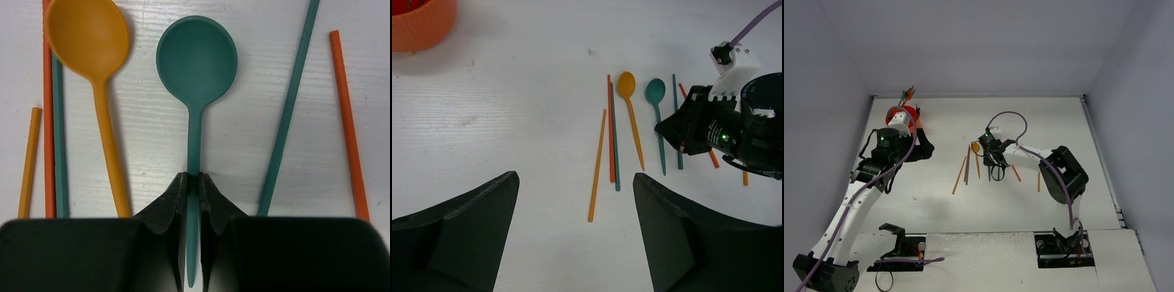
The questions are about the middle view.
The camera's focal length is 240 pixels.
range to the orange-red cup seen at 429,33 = 285 millimetres
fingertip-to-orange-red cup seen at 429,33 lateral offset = Left: 185 millimetres
